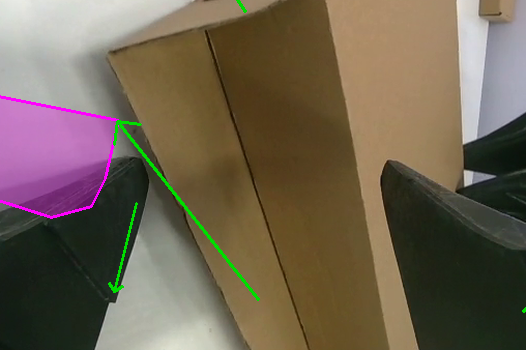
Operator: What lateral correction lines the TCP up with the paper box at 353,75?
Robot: 3 cm to the right
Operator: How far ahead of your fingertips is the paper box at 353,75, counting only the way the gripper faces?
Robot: 3 cm
